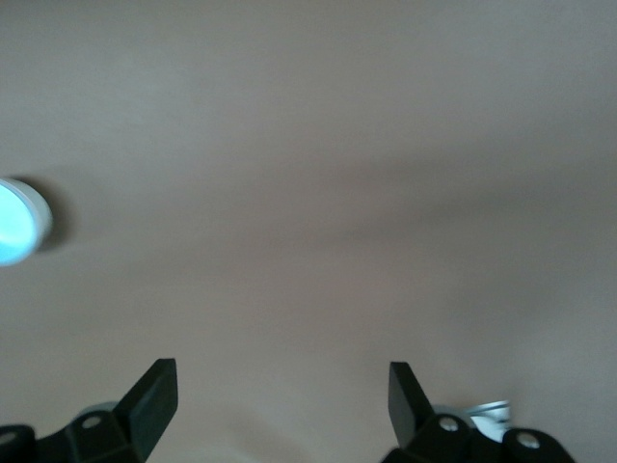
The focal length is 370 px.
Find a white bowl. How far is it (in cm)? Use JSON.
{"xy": [24, 209], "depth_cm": 52.5}
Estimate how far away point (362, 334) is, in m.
0.659
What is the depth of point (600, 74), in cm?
54.2
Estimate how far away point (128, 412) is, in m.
0.119
